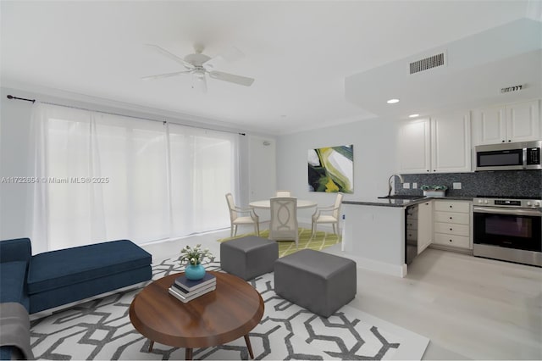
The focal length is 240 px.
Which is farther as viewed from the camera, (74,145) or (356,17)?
(74,145)

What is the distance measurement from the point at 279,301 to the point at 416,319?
123cm

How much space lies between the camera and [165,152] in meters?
4.76

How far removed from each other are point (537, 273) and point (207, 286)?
13.2 feet

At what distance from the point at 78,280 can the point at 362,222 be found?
323 centimetres

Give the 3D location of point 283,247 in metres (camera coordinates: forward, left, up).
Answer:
(4.23, -0.22, -1.19)

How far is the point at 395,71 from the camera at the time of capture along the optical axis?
2.77m

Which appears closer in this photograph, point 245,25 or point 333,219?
point 245,25

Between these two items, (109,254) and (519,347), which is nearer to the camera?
(519,347)

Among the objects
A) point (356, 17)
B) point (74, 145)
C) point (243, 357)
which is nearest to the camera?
point (243, 357)

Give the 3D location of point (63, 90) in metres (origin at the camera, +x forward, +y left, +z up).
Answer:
(3.58, 3.15, 1.37)

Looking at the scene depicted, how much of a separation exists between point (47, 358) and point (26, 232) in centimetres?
263

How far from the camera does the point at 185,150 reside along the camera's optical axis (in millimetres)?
5043

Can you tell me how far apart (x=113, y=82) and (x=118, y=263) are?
8.23 ft

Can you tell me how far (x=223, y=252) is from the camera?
3125 millimetres

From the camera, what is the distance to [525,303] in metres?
2.29

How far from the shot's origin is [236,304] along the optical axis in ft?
5.42

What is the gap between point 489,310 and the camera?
219 centimetres

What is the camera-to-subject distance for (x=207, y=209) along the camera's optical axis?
5.43m

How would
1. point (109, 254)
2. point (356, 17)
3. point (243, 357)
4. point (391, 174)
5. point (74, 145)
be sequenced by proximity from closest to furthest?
point (243, 357) < point (356, 17) < point (109, 254) < point (74, 145) < point (391, 174)

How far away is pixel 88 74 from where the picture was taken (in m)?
3.09

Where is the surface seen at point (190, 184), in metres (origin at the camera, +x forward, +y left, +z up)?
(5.09, 1.74, -0.08)

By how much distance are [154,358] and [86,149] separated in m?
3.59
